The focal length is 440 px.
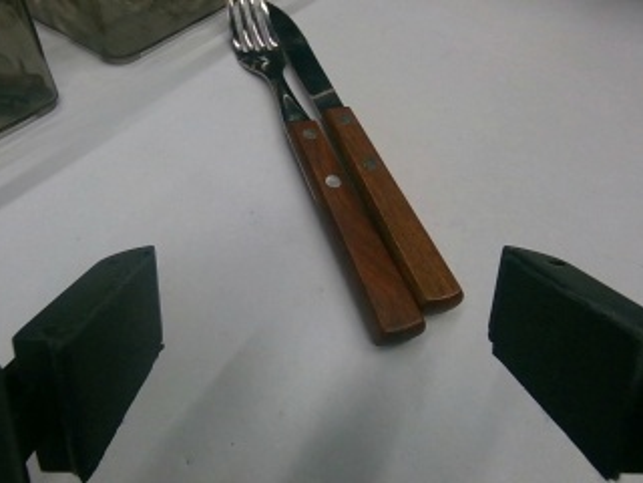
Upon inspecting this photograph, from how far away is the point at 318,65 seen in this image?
0.213m

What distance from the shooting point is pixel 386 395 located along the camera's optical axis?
12.9 centimetres

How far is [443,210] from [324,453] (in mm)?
103

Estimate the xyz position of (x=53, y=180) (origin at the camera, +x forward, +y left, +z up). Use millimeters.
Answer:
(156, 101, 23)

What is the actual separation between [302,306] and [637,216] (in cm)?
15.0

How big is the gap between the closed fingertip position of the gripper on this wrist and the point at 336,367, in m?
0.035

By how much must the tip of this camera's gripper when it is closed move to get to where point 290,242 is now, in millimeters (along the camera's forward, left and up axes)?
(42, 12, 7)

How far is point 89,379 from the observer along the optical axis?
62 mm

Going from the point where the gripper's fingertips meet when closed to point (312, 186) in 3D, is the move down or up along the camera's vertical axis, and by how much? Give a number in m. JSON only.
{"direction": "up", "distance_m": 0.028}

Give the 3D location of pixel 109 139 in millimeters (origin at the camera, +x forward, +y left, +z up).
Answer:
(172, 87, 42)

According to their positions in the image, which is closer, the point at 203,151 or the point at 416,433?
the point at 416,433

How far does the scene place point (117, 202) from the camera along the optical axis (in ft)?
0.506

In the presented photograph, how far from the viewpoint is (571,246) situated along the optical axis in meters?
0.176

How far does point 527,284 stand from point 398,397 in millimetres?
59

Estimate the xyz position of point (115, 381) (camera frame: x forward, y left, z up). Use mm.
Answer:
(71, 35, -23)

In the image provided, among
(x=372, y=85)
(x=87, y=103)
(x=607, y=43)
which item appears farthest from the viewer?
(x=607, y=43)

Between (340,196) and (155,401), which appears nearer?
(155,401)

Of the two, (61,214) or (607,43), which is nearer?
(61,214)

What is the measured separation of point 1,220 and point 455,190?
172mm

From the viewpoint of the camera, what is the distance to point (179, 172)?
0.550 feet

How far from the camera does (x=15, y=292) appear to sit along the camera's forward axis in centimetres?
12.8

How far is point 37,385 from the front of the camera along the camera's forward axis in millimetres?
57

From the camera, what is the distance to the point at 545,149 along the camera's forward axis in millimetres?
210

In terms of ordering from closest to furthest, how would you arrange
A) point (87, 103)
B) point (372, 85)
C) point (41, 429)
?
1. point (41, 429)
2. point (87, 103)
3. point (372, 85)

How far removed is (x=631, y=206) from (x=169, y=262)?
191 millimetres

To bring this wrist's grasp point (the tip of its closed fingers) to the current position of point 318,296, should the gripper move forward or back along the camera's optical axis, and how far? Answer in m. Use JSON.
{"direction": "forward", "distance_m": 0.031}

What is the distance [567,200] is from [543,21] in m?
0.163
